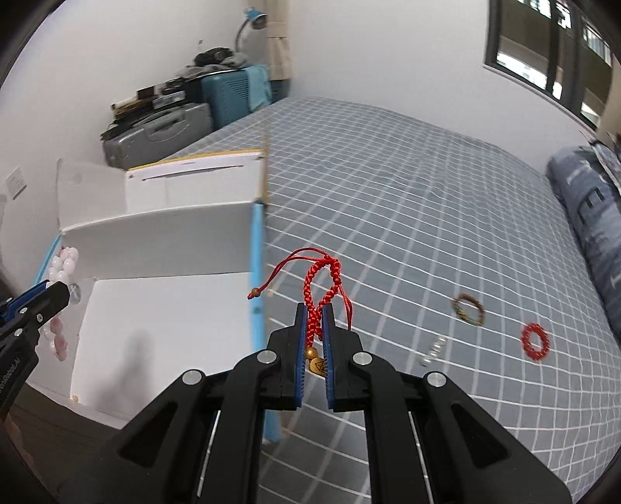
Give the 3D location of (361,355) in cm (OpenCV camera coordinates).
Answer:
(1.5, 3.4, 7.4)

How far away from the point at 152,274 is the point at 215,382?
327 millimetres

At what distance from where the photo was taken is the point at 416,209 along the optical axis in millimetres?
501

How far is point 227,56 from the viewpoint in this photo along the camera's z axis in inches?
30.66

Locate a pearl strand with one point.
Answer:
[433, 351]

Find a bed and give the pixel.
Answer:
(408,186)

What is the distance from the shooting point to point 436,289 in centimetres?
33.9

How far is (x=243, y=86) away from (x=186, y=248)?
3.183 feet

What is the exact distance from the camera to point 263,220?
0.243 metres

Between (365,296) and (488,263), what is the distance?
0.943ft

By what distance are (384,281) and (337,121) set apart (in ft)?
2.572

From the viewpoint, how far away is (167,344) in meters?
0.246

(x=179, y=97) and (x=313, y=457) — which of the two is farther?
(x=179, y=97)

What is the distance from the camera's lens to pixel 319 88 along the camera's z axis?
1036 millimetres

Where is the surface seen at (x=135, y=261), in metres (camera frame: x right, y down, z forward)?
(-0.268, 0.013, 0.279)

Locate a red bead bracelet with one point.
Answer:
[536,342]

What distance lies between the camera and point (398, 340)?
0.900 feet

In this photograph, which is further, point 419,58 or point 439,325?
point 419,58

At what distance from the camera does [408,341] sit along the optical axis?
272 millimetres
